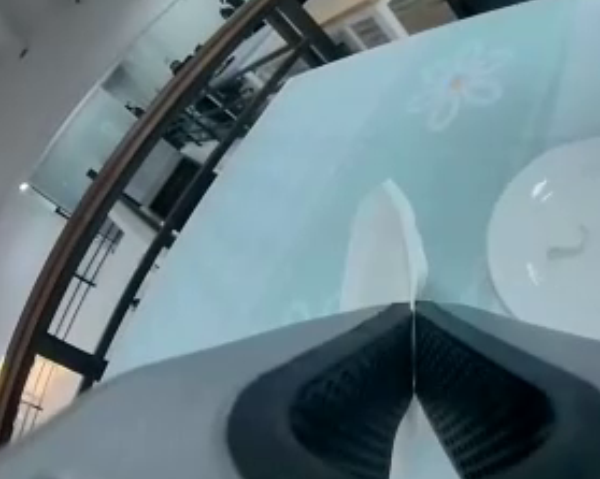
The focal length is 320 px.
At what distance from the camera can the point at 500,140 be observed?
0.257m

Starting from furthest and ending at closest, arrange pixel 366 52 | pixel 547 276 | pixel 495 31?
pixel 366 52 → pixel 495 31 → pixel 547 276

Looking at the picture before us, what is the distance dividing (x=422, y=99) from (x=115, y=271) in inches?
241.54

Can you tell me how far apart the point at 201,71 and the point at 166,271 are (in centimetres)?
54.6

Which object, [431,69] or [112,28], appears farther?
[112,28]

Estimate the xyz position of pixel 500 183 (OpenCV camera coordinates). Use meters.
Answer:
(0.170, -0.042, 0.241)

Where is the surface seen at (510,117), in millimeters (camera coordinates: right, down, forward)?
(203, -114, 255)

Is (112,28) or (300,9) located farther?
(112,28)

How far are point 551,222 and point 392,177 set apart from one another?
19.6cm

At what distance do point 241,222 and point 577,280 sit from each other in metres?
0.522

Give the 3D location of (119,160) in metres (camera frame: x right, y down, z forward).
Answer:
(-0.484, -0.183, 0.848)

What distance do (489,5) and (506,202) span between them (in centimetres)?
92.7

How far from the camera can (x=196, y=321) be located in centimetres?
55.3

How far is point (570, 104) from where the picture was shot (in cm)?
20.4

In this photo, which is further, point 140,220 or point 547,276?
point 140,220

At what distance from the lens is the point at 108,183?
2.779ft

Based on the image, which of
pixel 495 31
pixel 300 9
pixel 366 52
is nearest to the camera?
pixel 495 31

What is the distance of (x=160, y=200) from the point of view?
20.571ft

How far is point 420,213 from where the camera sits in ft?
0.985

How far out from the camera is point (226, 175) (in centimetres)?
81.2

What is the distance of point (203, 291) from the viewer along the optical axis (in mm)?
586

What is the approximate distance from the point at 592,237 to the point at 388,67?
0.454m

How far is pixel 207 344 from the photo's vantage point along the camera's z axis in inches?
19.45
